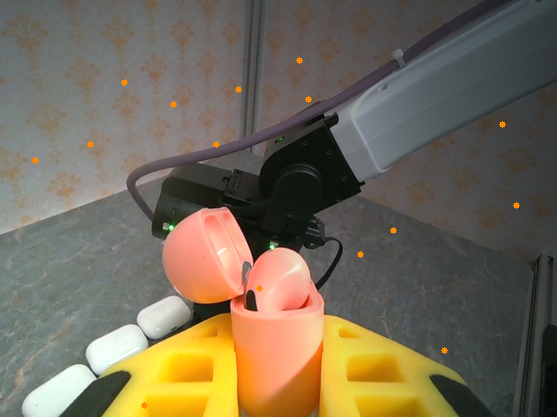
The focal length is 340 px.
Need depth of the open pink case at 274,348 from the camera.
Approx. 6.8 cm.
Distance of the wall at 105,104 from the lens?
Approx. 62.7 cm.
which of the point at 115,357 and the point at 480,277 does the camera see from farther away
The point at 480,277.
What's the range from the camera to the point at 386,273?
Approx. 55.2 cm.
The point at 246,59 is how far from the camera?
Approx. 85.9 cm.
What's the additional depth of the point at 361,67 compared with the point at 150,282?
Approx. 24.0 cm.
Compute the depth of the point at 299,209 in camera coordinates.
Approx. 24.0 cm.
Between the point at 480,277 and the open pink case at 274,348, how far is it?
Approx. 60.9 cm.
